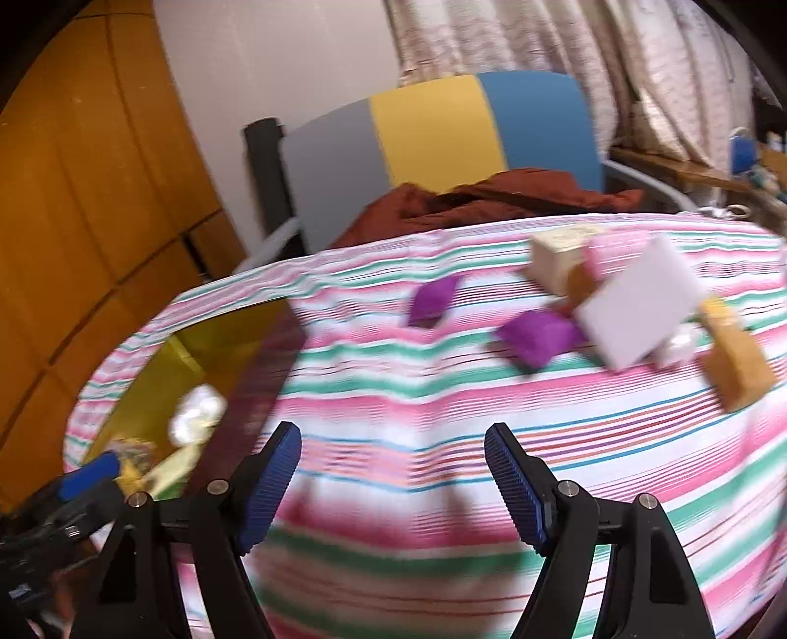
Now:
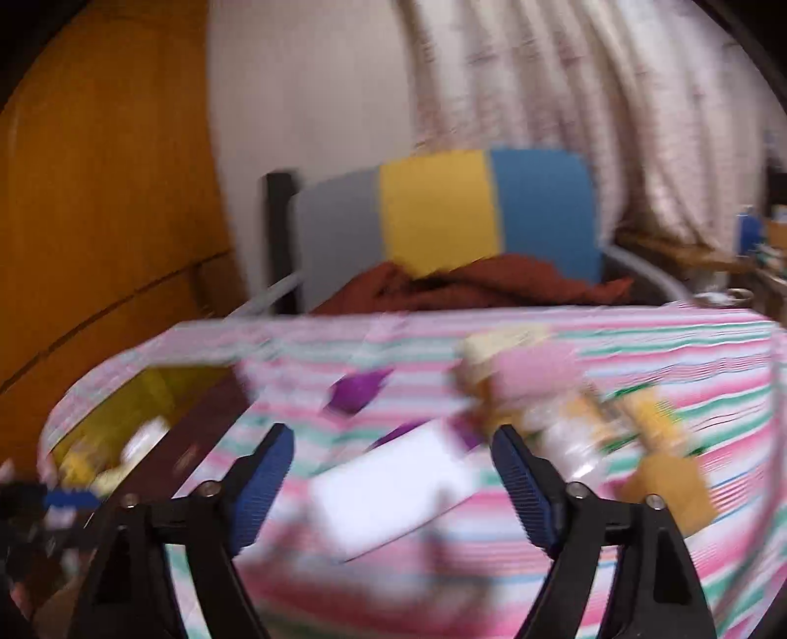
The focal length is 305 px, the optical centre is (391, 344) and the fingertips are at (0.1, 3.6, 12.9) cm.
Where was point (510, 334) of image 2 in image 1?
[572, 230]
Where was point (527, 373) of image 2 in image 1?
[612, 257]
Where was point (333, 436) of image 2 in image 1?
[426, 349]
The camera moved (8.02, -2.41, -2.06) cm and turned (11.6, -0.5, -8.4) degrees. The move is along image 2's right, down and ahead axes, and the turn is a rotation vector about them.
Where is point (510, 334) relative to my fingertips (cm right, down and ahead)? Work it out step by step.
Same point in image 1: (572, 230)
Lens distortion: too large to triangulate
Depth by eye ~ 28.7 cm
Right of the camera ~ 11.8 cm
Down from the camera ~ -1.0 cm
From the fingertips = (right, down, depth) - fingertips = (11.8, -1.0, 28.7) - (0.1, 3.6, 12.9) = (11.7, -4.6, 15.8) cm
Between the fingers? no
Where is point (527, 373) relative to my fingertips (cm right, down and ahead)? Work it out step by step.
Same point in image 1: (612, 257)
Lens distortion: too large to triangulate
Depth by eye ~ 18.9 cm
Right of the camera ~ 9.1 cm
Down from the camera ~ 1.9 cm
From the fingertips = (right, down, depth) - fingertips = (9.1, 1.9, 18.9) - (0.1, 3.6, 12.9) = (9.0, -1.7, 6.0) cm
Between the fingers? no
